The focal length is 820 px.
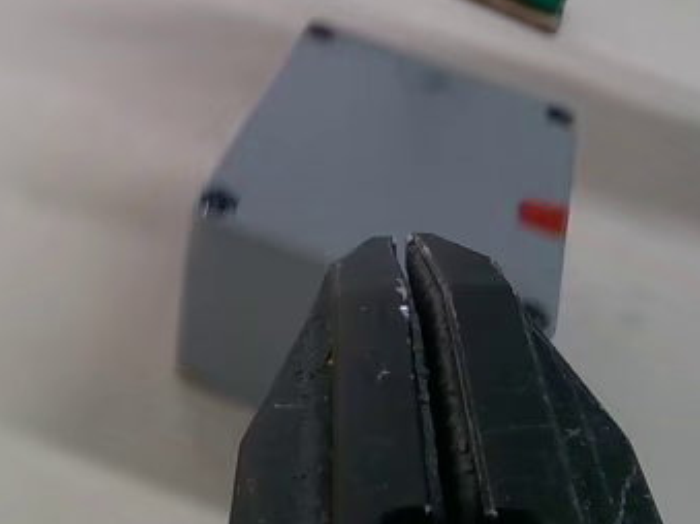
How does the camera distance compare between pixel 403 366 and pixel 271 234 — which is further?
pixel 271 234

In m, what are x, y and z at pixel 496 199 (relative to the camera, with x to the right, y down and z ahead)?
(0.031, -0.014, 0.172)

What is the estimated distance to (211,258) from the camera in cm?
15.6

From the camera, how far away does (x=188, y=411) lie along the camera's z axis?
183 mm

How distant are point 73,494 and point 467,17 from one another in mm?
237

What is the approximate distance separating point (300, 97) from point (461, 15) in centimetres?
16.6

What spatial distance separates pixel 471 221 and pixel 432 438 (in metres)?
0.104

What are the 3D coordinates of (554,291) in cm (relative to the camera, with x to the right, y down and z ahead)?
(3.9, 0.5, 15.8)

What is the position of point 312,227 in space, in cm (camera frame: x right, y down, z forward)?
(-0.7, -0.7, 15.4)

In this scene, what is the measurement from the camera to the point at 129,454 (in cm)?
17.3

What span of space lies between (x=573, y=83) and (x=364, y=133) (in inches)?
6.32

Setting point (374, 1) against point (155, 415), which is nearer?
point (155, 415)

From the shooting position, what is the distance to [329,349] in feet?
0.238

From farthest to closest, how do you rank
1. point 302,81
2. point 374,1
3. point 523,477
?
point 374,1 > point 302,81 > point 523,477

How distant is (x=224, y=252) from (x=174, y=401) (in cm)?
4.6

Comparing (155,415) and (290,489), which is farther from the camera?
(155,415)

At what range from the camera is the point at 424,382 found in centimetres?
6.9

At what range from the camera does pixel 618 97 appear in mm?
308

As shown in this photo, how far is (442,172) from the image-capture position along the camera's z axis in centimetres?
17.3

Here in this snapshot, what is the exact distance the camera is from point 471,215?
0.167 meters

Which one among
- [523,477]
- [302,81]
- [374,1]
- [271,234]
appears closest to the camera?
[523,477]

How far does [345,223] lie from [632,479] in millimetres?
99

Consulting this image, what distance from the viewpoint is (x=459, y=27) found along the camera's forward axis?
12.37 inches
